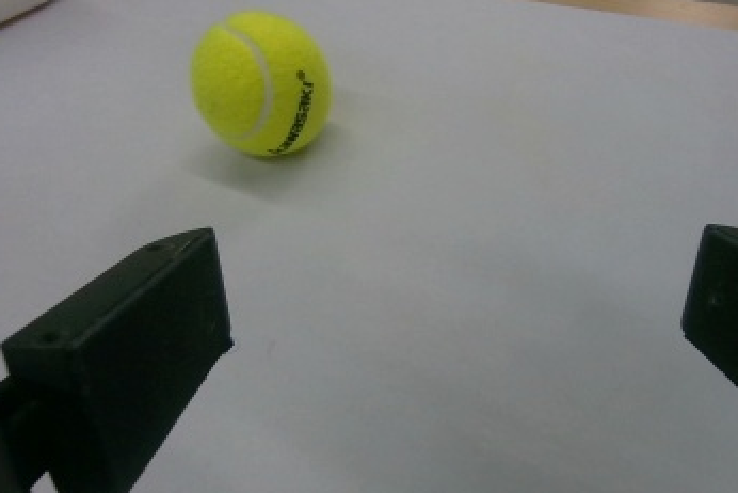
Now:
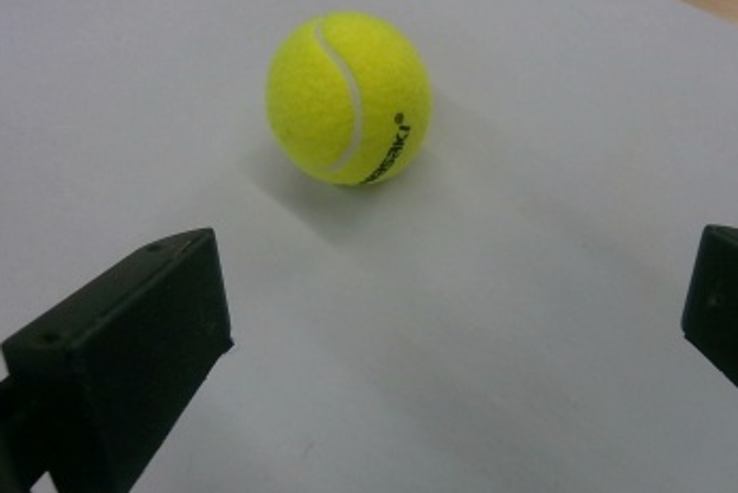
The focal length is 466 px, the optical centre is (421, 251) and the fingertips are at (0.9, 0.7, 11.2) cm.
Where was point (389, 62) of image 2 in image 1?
[284, 34]
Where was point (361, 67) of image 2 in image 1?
[261, 38]
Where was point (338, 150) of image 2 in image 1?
[255, 107]
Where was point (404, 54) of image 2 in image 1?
[296, 30]
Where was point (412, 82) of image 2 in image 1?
[307, 49]
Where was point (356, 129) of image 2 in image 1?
[267, 86]
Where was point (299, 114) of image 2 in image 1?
[218, 84]
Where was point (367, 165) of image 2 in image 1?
[285, 120]
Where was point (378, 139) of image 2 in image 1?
[287, 93]
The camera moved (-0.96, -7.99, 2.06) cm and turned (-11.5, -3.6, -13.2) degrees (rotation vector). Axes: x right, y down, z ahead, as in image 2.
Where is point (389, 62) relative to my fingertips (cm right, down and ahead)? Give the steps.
Match in image 1: (284, 34)
Lens distortion: small
Corrected for the turn = (284, 34) rotated by (11.5, 3.6, 13.2) degrees = (370, -115)
Shift in y = -115 - 62 = -177 px
Pixels from centre = -115 - 251 = -366 px
Depth = (focal length * move down - pixels from centre * move ahead) / shift = (466 * (-7.99) - (-366) * 2.06) / (-177) = (-3723.34 - (-753.96)) / (-177) = -2969.38 / (-177) = 16.8 cm
Right of the camera = (x - centre x) * depth / focal length = (389 - 421) * 16.8 / 466 = -1.2 cm
Down from the camera = (y - centre y) * depth / focal length = (62 - 251) * 16.8 / 466 = -6.8 cm
From the fingertips = (right, down, depth) - fingertips = (-1.2, -6.8, 16.8) - (0.9, 0.7, 11.2) = (-2.1, -7.5, 5.6) cm
Is that point where the fingertips would close? no
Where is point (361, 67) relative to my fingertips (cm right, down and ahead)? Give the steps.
Match in image 1: (261, 38)
Lens distortion: small
Corrected for the turn = (261, 38) rotated by (11.5, 3.6, 13.2) degrees = (344, -116)
Shift in y = -116 - 67 = -183 px
Pixels from centre = -116 - 251 = -367 px
Depth = (focal length * move down - pixels from centre * move ahead) / shift = (466 * (-7.99) - (-367) * 2.06) / (-183) = (-3723.34 - (-756.02)) / (-183) = -2967.32 / (-183) = 16.2 cm
Right of the camera = (x - centre x) * depth / focal length = (361 - 421) * 16.2 / 466 = -2.1 cm
Down from the camera = (y - centre y) * depth / focal length = (67 - 251) * 16.2 / 466 = -6.4 cm
From the fingertips = (right, down, depth) - fingertips = (-2.1, -6.4, 16.2) - (0.9, 0.7, 11.2) = (-3.0, -7.1, 5.0) cm
Is that point where the fingertips would close? no
